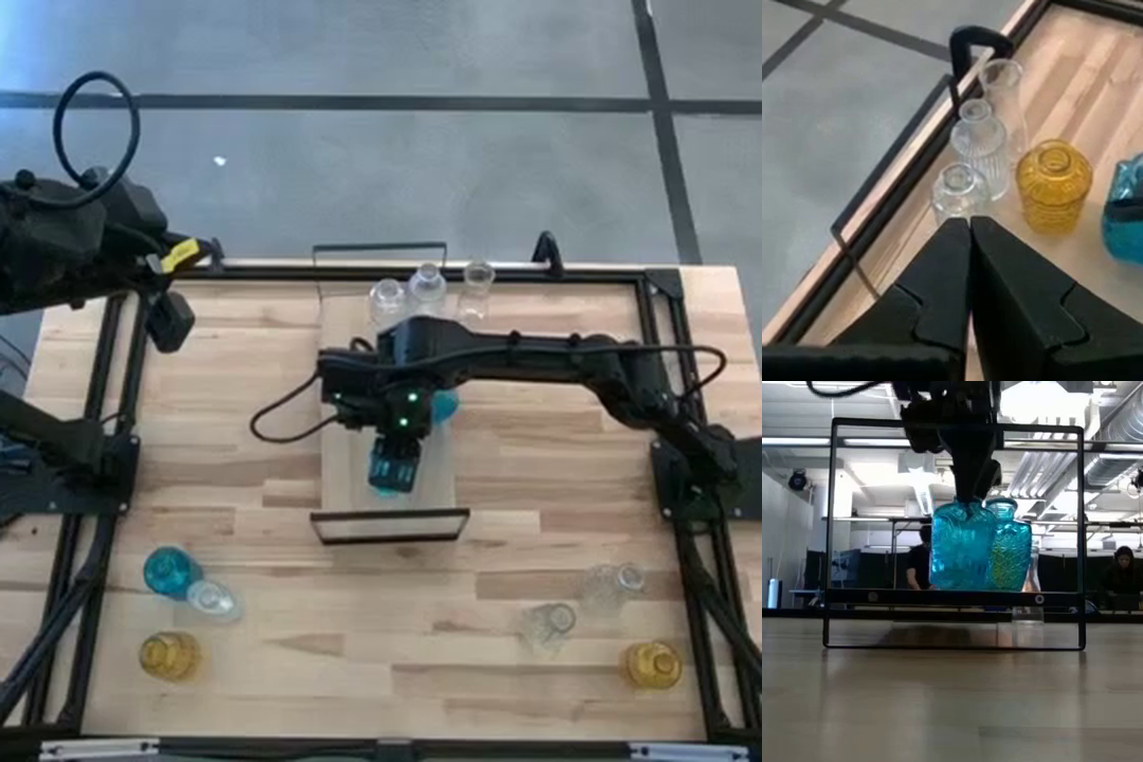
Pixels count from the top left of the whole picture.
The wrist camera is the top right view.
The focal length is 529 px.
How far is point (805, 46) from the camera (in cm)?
224.1
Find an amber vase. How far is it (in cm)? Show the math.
Position in the image: (1054, 184)
Opposite edges: (1015, 173), (1084, 199)
Size in the image = √((1084 - 1015)² + (199 - 173)²) = 74 px
True size ≈ 6.8 cm
Distance from the camera = focal length · true size / size in the image = 529 · 6.8 / 74 = 48.6 cm
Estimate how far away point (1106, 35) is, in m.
0.79
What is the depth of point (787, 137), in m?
1.93
